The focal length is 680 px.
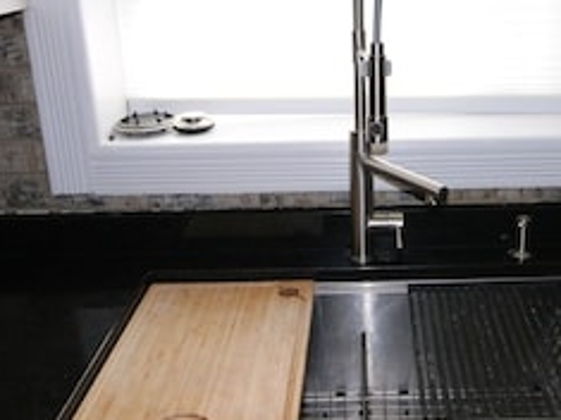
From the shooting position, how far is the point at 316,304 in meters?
1.35

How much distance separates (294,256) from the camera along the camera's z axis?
143 cm

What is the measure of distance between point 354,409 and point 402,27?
2.55 feet

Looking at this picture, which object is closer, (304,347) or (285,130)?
(304,347)

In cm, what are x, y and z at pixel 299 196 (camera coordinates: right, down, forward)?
(5, -3, 143)

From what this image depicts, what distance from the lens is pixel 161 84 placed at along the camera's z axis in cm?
152

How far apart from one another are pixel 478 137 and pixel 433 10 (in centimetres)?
29

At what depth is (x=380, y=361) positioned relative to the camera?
49.1 inches

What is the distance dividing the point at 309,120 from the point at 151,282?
47 centimetres

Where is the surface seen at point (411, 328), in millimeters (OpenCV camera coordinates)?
(256, 225, 1285)

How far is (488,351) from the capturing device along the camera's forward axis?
1.18 meters

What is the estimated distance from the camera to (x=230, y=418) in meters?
1.06

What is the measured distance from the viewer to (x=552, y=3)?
1.35m

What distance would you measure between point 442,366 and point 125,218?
0.71m

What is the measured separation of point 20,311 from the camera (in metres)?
1.32

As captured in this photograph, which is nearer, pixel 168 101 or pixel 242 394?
pixel 242 394

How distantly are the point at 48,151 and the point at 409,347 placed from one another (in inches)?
31.8

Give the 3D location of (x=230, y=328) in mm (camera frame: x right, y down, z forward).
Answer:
(-82, 211, 1257)

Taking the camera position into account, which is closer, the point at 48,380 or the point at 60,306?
the point at 48,380

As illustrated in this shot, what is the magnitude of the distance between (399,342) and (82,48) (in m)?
0.82

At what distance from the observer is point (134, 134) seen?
4.75 ft
